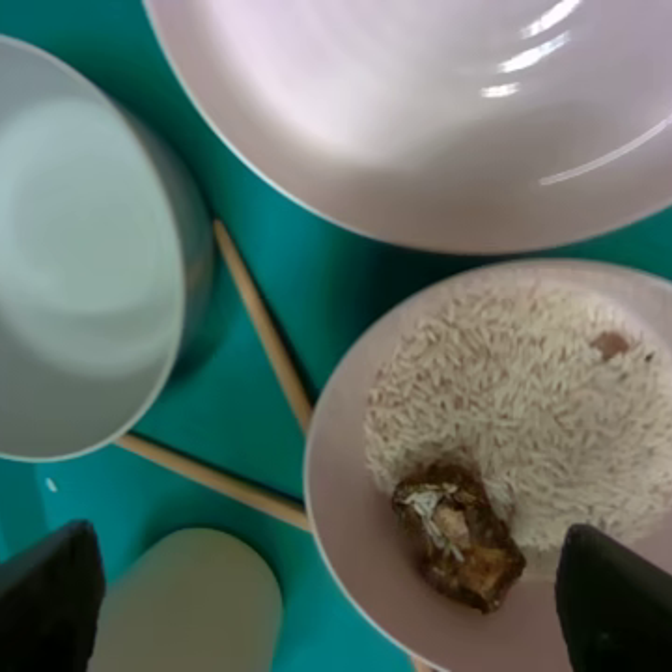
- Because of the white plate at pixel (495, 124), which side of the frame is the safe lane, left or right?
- Left.
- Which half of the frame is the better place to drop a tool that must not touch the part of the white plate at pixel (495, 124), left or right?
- Left.
